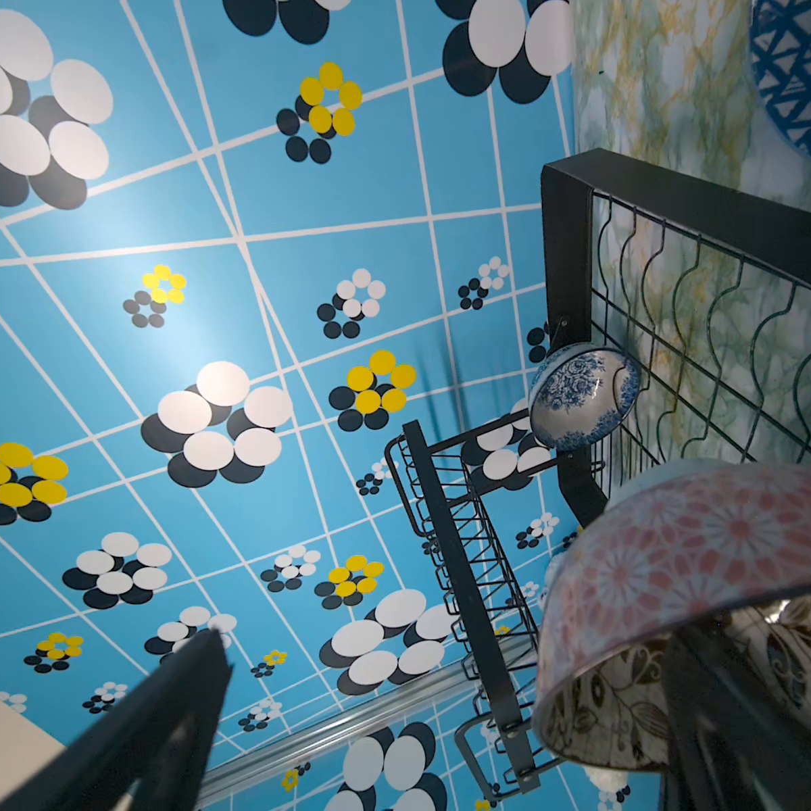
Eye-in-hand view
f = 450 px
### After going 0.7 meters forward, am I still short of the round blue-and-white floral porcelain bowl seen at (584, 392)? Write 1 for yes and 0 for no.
0

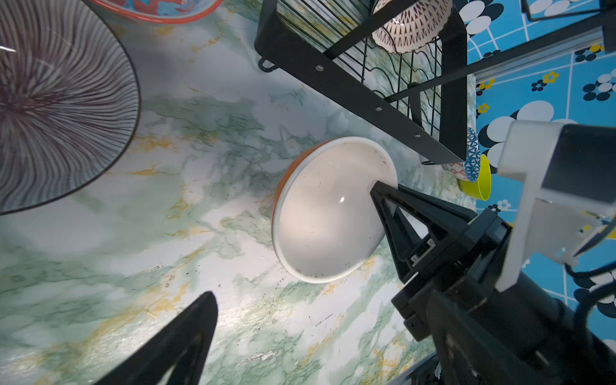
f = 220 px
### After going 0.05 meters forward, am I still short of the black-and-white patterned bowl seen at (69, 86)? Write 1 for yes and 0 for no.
1

